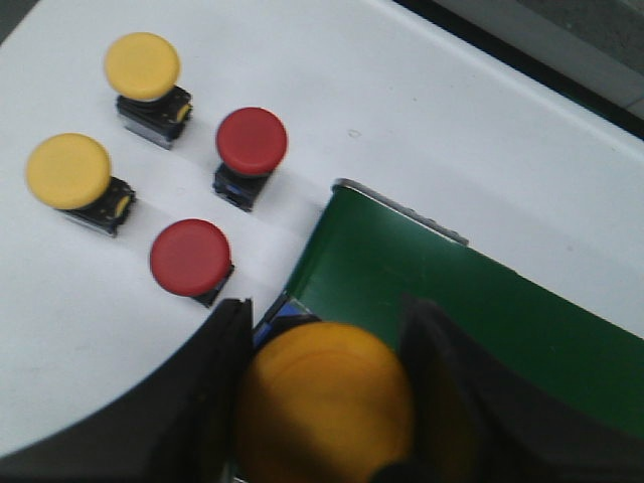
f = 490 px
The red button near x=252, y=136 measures 37 millimeters across.
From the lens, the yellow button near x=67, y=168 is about 239 millimeters away.
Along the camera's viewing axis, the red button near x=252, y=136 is 261 millimeters out.
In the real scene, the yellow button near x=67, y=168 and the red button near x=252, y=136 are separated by 90 millimeters, point to point.
